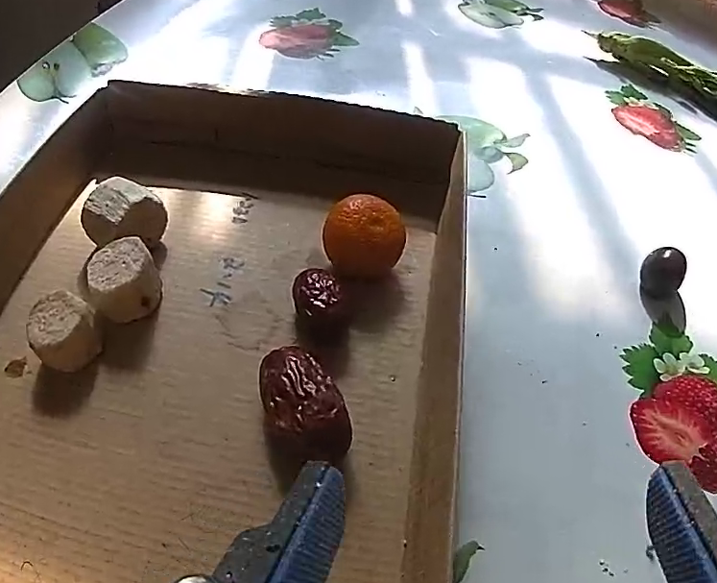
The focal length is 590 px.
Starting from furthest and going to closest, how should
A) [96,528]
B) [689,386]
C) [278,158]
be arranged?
[278,158] > [689,386] > [96,528]

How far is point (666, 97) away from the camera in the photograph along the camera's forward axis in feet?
1.371

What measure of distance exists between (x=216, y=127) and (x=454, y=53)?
8.15 inches

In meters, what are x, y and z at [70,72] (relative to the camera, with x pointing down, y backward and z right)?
(-0.141, -0.338, -0.197)

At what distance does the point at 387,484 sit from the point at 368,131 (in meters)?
0.170

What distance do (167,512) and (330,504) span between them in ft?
0.324

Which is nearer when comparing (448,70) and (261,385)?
(261,385)

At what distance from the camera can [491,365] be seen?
0.234 meters

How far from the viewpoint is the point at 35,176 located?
0.251m

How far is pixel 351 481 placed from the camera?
0.639ft

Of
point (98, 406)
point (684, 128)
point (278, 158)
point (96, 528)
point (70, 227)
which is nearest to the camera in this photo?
point (96, 528)

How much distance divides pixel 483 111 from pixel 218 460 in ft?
0.883

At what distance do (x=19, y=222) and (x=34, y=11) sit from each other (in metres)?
1.688

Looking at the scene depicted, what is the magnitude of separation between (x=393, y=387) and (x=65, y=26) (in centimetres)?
175.0

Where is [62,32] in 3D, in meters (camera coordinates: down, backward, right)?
(-0.757, -1.492, -0.928)

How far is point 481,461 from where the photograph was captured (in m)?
0.205

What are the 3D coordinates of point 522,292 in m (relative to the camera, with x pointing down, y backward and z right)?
(0.000, -0.261, 0.074)

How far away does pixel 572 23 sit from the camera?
19.42 inches

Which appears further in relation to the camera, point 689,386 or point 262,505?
point 689,386

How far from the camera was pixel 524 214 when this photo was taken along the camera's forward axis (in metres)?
0.296

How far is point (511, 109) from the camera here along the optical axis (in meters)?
0.364

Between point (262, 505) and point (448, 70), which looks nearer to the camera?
point (262, 505)

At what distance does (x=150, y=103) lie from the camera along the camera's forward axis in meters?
0.292
